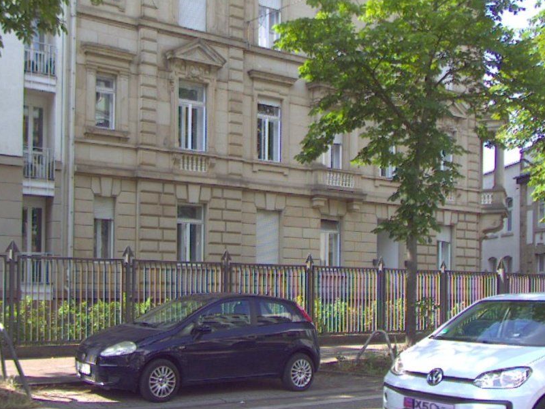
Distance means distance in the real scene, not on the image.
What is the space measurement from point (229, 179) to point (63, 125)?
5.93 m

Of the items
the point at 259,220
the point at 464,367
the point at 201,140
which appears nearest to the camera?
the point at 464,367

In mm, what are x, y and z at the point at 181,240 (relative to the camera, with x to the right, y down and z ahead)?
(-3054, 1156, 22163)

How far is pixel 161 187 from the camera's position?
70.2 ft

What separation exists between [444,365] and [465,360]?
0.67ft

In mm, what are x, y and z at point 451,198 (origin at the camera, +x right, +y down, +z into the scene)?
(7437, -151, 30069)

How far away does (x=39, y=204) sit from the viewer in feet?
64.7

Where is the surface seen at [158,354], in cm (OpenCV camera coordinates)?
(-161, 202, 921)

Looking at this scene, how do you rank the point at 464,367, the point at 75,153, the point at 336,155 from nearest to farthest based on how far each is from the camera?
1. the point at 464,367
2. the point at 75,153
3. the point at 336,155

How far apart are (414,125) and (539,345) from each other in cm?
789

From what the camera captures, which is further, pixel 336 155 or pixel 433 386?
pixel 336 155

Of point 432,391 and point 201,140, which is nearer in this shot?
point 432,391

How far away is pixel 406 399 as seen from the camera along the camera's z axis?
643cm

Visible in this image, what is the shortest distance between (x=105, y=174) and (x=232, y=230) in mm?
4862

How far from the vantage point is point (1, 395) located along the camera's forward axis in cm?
785

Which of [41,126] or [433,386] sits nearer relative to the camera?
[433,386]

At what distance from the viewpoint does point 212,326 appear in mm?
9866

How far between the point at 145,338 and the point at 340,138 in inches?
733

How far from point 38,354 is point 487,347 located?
857cm

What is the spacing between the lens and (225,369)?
9798 mm

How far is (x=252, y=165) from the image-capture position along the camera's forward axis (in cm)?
2387

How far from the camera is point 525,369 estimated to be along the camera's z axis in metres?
6.10

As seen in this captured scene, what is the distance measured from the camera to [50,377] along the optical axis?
9826 millimetres
